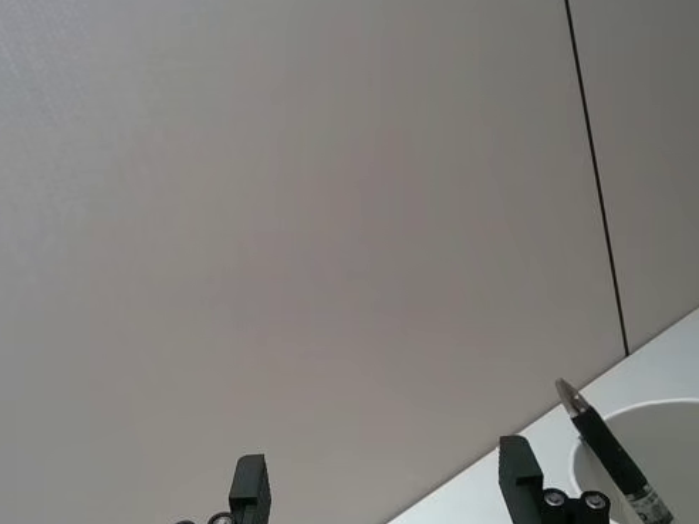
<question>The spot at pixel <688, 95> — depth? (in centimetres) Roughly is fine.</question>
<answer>48 cm</answer>
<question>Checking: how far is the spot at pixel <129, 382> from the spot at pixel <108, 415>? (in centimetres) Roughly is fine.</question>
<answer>2 cm</answer>
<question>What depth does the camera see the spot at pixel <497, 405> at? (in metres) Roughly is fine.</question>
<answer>0.42 m</answer>
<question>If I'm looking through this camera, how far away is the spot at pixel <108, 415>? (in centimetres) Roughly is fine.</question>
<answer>30 cm</answer>
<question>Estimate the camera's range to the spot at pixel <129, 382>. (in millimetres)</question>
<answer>300 mm</answer>
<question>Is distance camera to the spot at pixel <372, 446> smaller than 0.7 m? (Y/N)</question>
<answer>Y</answer>
